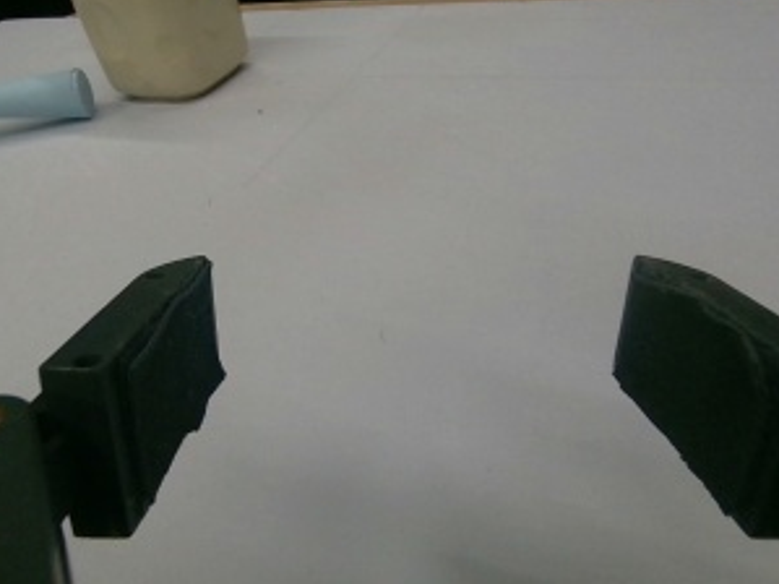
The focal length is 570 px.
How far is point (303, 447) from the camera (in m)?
0.157
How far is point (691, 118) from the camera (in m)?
0.264
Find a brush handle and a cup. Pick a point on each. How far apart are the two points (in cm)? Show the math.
Brush handle: pixel (53, 95), depth ≈ 35.2 cm
Cup: pixel (160, 14), depth ≈ 33.0 cm
Gap across the image ≈ 8.5 cm
Depth gap = 35.2 - 33.0 = 2.2 cm
Total distance = √(gap across the image² + depth gap²) = √(8.5² + 2.2²) = 8.8 cm
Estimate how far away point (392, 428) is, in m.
0.158
